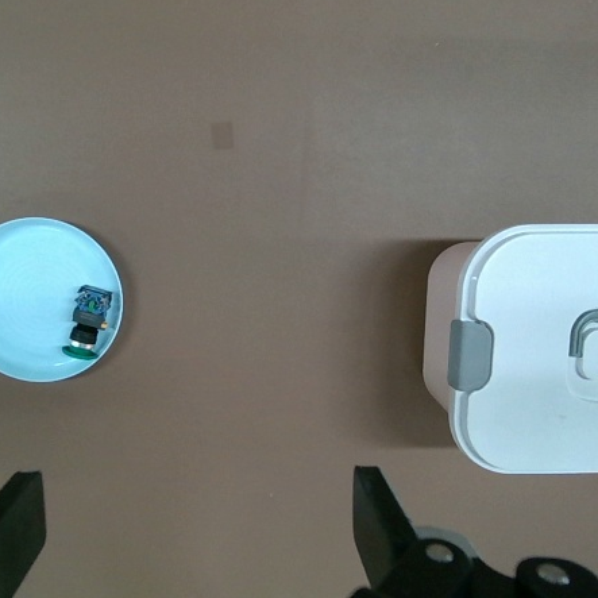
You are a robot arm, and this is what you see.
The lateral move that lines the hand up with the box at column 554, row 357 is 0.303 m to the right.
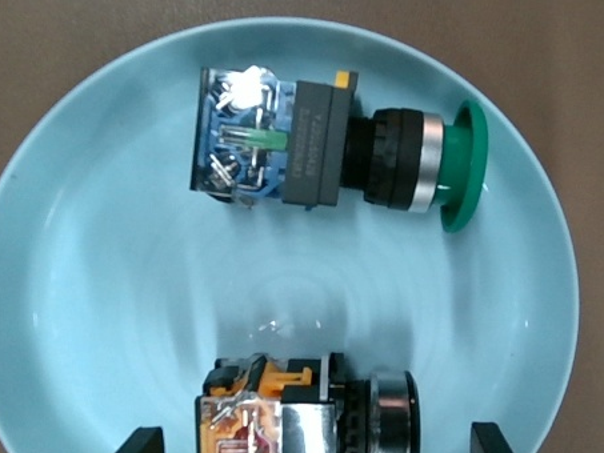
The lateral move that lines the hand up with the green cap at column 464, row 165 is 0.041 m to the right.
